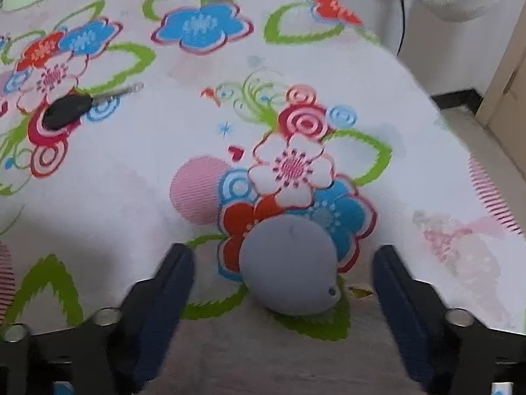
| the grey rounded disc located at (289, 266)_width (cm) | 3.8 |
| farther of the flowered tablecloth located at (198, 129) and the grey rounded disc located at (289, 266) | flowered tablecloth |
